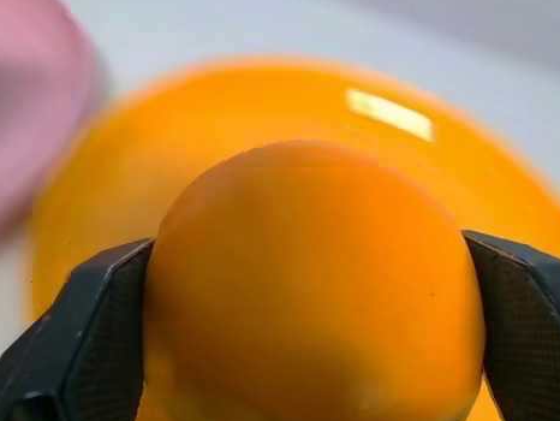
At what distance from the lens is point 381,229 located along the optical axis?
0.08 meters

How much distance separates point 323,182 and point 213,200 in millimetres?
20

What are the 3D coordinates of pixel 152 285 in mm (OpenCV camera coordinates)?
(-23, 13, 83)

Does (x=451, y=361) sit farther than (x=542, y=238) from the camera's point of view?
No

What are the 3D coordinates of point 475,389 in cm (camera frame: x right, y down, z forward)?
(3.3, 3.0, 8.0)

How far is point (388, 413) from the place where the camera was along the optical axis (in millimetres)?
68

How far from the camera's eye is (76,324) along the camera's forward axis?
0.202 ft

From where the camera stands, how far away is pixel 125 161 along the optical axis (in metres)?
0.17

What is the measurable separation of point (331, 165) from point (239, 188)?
0.056 feet

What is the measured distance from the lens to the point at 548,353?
0.07m

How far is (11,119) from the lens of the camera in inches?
6.68

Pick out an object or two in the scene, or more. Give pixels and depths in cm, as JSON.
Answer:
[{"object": "orange fruit", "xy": [314, 315], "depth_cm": 7.1}]

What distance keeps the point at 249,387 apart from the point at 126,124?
128 mm

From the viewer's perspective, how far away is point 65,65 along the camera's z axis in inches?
7.57

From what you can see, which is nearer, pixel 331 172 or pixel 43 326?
pixel 43 326

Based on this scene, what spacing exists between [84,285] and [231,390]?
27 mm

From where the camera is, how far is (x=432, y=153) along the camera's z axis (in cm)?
22.4
